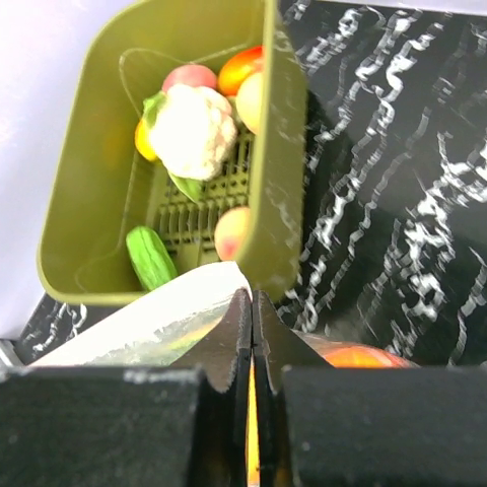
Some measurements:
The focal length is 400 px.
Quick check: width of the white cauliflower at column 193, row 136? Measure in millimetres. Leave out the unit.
98
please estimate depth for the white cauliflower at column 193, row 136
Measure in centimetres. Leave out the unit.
47.9
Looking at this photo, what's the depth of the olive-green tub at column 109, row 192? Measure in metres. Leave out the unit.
0.529
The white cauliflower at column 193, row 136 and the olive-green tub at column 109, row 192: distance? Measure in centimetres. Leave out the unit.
14.4
